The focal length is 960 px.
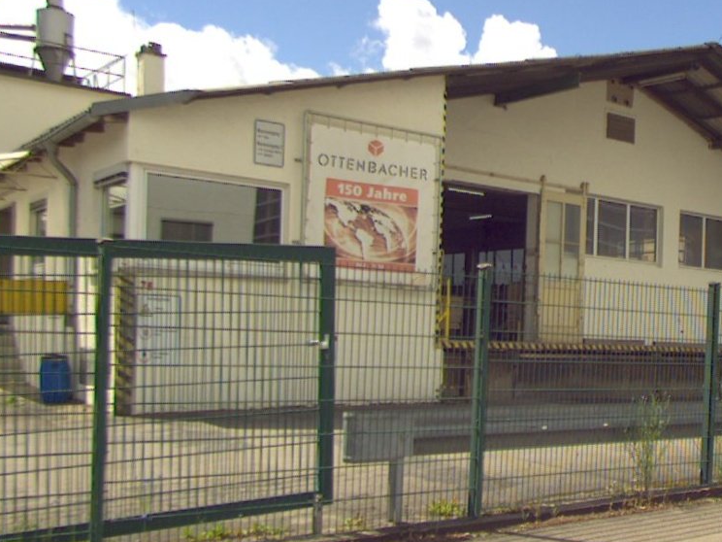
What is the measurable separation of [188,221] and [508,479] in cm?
1252

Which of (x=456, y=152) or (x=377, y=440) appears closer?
(x=377, y=440)

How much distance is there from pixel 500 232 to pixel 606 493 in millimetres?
26160

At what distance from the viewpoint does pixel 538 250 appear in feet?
62.0

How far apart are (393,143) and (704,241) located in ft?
33.4

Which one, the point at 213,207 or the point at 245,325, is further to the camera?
the point at 213,207

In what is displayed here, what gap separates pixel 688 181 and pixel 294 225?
11.0m

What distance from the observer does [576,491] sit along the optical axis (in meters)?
7.42

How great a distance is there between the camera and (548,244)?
1905cm

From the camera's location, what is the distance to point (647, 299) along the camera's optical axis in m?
20.4

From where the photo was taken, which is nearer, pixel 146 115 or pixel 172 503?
pixel 172 503

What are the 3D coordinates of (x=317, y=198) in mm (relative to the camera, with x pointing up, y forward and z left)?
(972, 14163, 560)

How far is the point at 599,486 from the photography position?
769cm

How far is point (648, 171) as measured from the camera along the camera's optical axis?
2053 centimetres

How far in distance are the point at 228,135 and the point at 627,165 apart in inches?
389

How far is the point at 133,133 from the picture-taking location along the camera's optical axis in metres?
13.0

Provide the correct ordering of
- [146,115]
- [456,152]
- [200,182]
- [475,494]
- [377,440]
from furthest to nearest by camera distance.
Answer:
1. [456,152]
2. [200,182]
3. [146,115]
4. [475,494]
5. [377,440]

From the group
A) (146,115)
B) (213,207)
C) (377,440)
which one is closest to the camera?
(377,440)

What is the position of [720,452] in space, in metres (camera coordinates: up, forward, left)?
(-1.59, 8.35, -3.28)

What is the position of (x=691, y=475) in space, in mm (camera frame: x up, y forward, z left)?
(-1710, 7975, -2868)

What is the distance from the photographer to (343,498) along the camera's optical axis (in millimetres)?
7265

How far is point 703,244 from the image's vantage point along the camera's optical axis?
70.7 ft

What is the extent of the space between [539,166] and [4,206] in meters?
9.78
